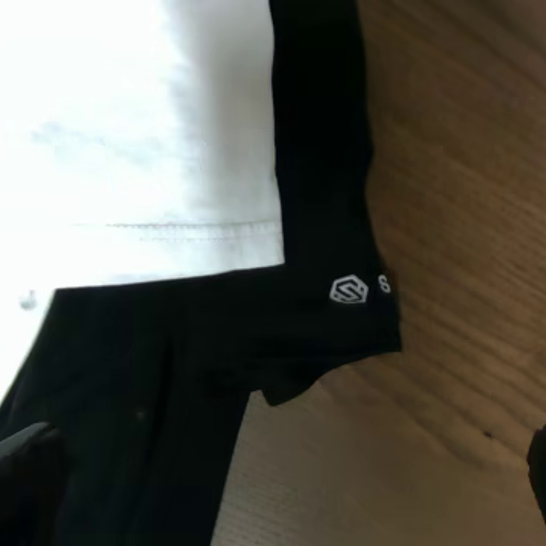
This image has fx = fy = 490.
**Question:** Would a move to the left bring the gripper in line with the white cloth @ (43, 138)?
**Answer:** Yes.

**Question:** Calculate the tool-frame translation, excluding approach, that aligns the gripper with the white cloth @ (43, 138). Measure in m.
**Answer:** Left: 0.107 m / up: 0.033 m.

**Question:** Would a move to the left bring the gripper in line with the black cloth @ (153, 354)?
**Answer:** Yes.

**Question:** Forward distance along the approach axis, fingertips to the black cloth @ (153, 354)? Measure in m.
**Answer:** Approximately 0.115 m.

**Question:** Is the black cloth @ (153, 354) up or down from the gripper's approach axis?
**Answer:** Down.

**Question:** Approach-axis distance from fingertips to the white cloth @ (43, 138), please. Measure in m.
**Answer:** Approximately 0.137 m.

